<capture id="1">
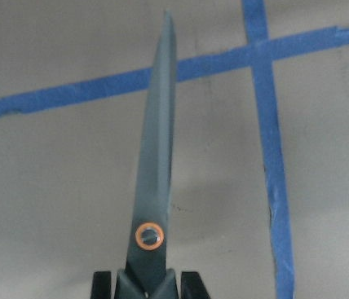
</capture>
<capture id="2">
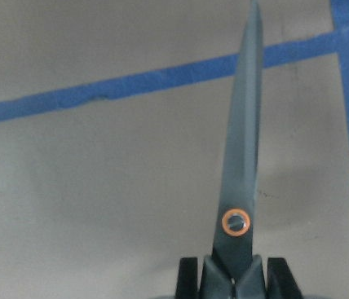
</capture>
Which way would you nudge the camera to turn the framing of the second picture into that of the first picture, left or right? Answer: right
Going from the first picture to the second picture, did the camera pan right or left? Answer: left
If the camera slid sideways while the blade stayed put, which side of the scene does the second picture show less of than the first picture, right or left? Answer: right
